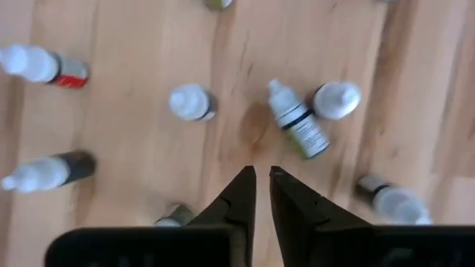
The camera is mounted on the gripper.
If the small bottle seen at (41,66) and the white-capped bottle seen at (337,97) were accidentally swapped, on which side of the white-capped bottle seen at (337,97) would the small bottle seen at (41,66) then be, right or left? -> Right.
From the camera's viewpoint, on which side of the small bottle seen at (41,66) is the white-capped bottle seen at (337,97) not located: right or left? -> Left.
